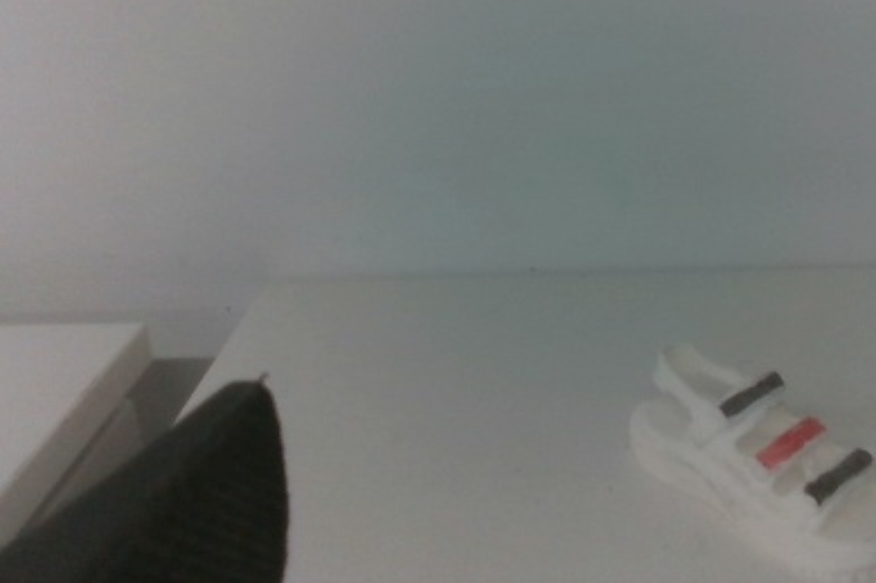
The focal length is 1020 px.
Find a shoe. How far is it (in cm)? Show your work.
Location: (769, 487)
Edges: (734, 534), (819, 420)
Size in pixels = √((819 − 734)² + (534 − 420)²) = 142 px
True size ≈ 5.9 cm
Distance = focal length × true size / size in pixels = 1020 × 5.9 / 142 = 42.4 cm
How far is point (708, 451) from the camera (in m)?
0.428
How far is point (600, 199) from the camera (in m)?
0.659
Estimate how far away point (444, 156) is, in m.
0.646
